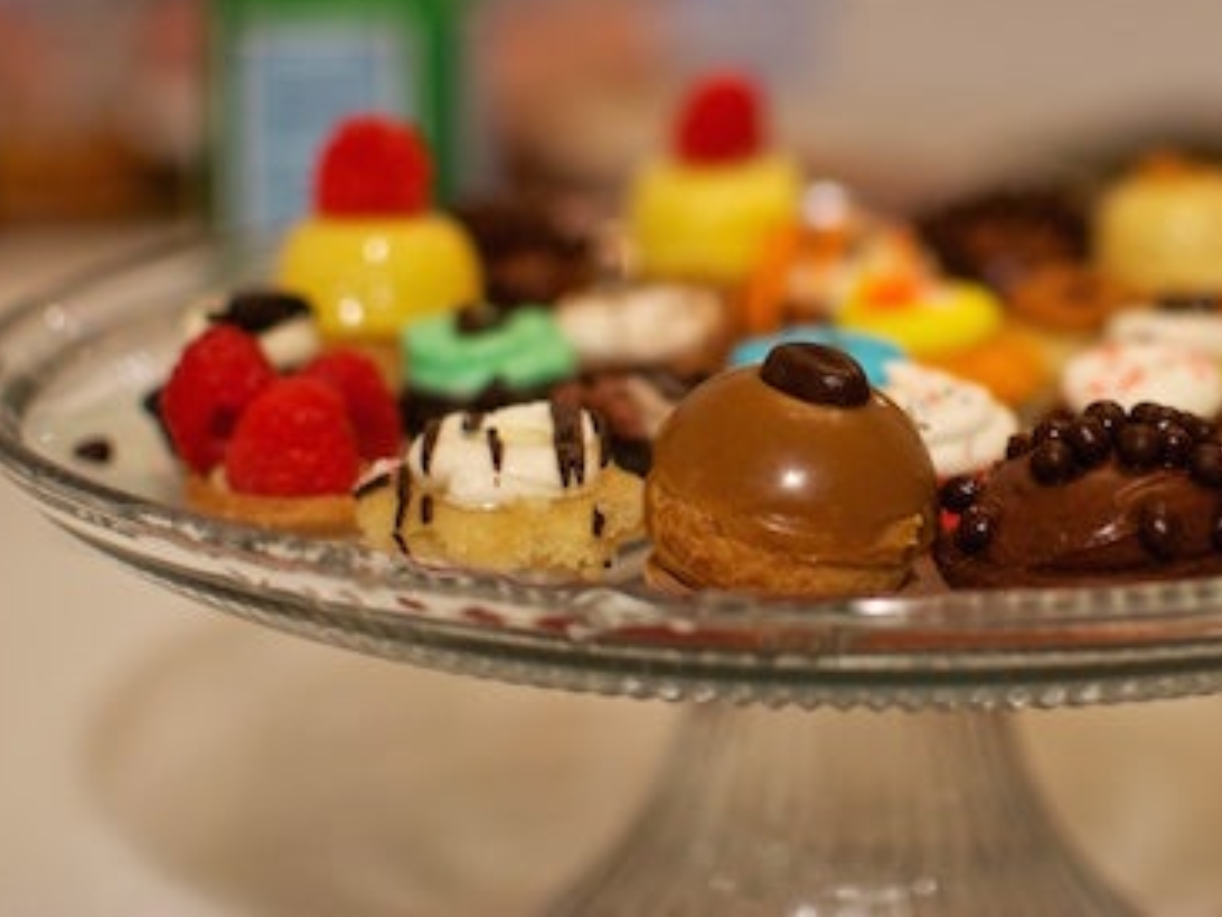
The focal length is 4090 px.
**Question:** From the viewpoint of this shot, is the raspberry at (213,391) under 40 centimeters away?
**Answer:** no

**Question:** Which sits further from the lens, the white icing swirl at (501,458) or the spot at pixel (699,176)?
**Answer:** the spot at pixel (699,176)

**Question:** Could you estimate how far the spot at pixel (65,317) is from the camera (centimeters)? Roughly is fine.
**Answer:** 73 centimeters

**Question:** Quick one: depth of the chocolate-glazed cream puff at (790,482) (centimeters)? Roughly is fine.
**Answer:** 60 centimeters

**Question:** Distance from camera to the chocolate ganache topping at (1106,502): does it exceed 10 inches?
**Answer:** yes

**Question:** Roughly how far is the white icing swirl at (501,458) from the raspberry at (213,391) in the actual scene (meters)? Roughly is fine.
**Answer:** 0.07 meters

